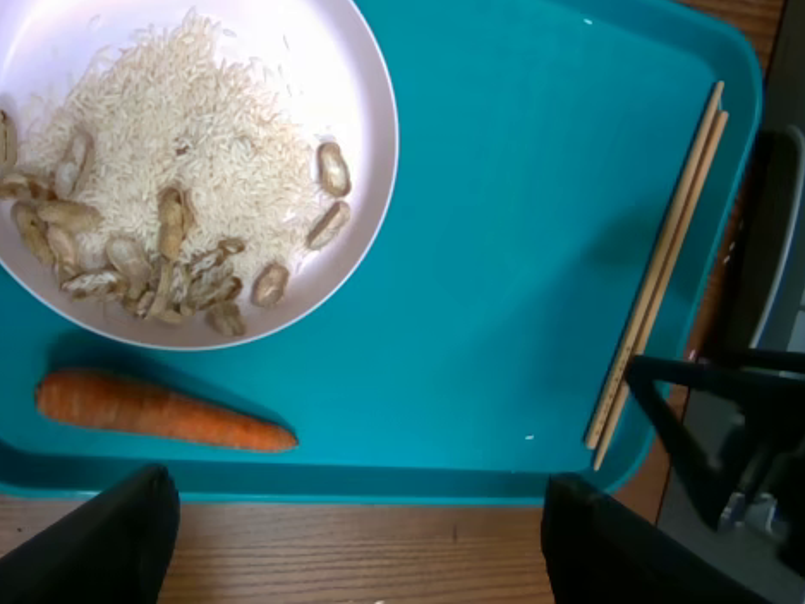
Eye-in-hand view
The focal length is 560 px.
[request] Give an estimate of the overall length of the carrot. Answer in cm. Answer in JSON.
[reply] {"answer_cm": 11.8}
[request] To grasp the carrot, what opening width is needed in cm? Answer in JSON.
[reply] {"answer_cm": 2.1}
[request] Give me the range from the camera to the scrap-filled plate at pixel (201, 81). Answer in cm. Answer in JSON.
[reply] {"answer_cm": 24.4}
